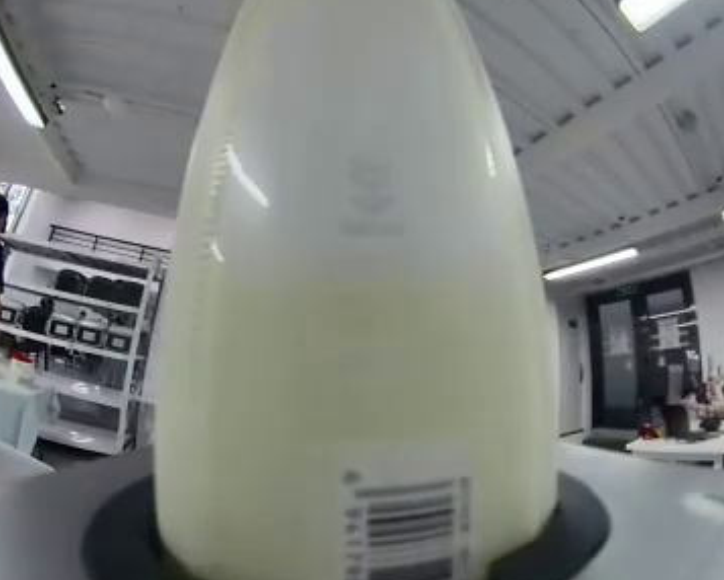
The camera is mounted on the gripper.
(1) i need the depth for the spot at pixel (x=623, y=242)
In m, please. Answer in JSON.
Solution: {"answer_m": 3.07}
(2) What's the extra depth of the spot at pixel (x=562, y=258) beyond the spot at pixel (x=611, y=209)? In m, please. Answer in JSON.
Solution: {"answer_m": 1.03}
(3) i need the depth for the spot at pixel (x=512, y=118)
In m, please. Answer in JSON.
Solution: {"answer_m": 1.90}
(4) Tell me if the spot at pixel (x=195, y=39) is nearer to the camera than 0.6 m. Answer in JSON.
Solution: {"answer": false}
(5) I need to know which of the spot at pixel (x=542, y=248) and the spot at pixel (x=108, y=187) is farther from the camera. Answer in JSON.
Solution: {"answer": "spot at pixel (x=542, y=248)"}
